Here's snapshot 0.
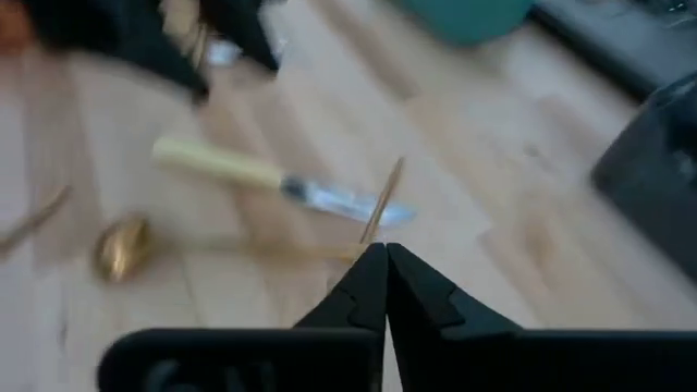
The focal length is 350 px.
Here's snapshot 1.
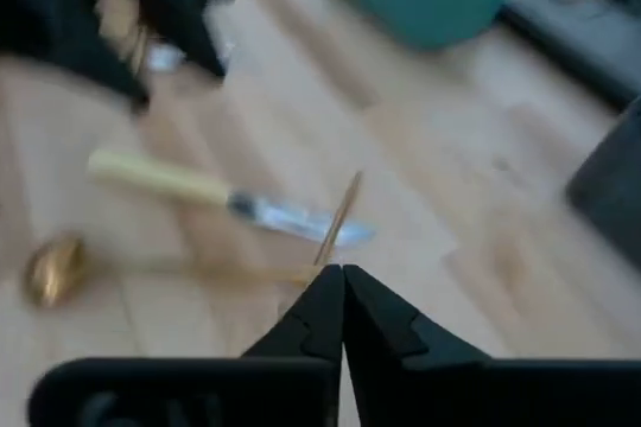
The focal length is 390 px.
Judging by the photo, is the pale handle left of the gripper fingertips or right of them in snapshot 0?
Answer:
Left
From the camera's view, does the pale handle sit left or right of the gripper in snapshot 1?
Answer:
Left
